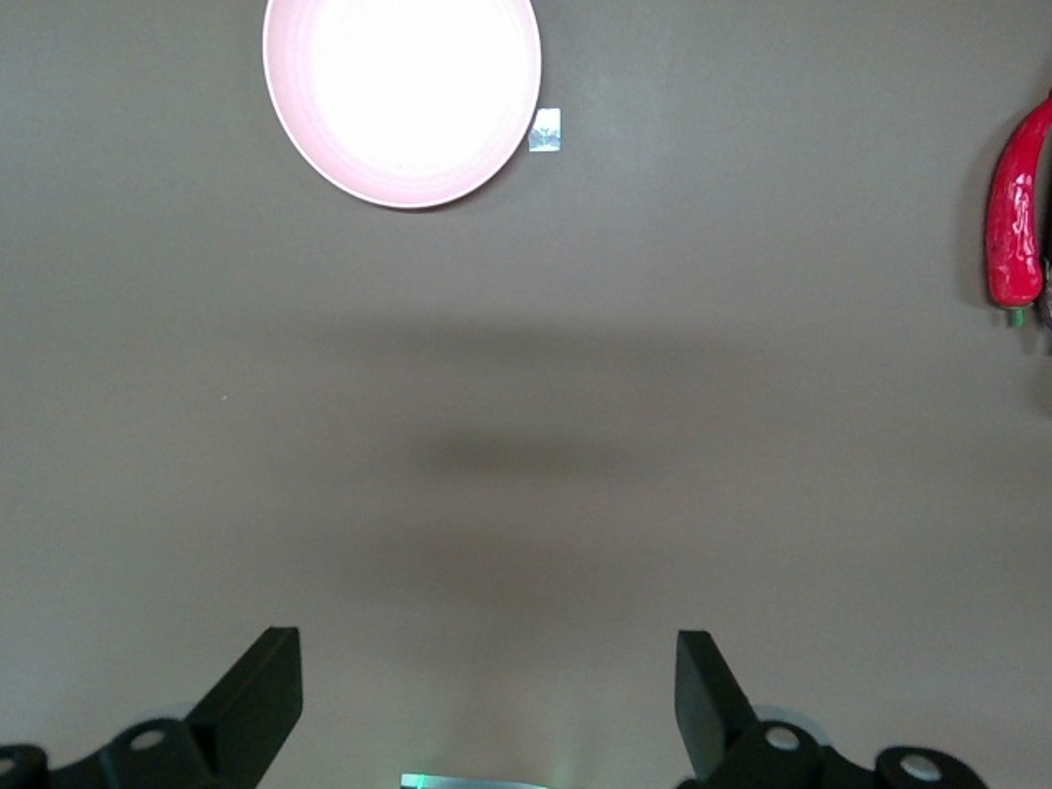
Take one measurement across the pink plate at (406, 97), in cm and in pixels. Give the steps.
Real span ≈ 18.8 cm
Opposite edges: (273, 104), (535, 104)
Apparent span = 535 − 273 = 262 px
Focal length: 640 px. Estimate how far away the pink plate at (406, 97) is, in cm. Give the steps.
Depth = focal length × real span / apparent span = 640 × 18.8 / 262 = 45.9 cm
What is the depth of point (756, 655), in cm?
60.7
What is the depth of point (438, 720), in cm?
63.8
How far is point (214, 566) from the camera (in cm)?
59.4
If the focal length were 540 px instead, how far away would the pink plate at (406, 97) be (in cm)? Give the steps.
Depth = focal length × real span / apparent span = 540 × 18.8 / 262 = 38.7 cm
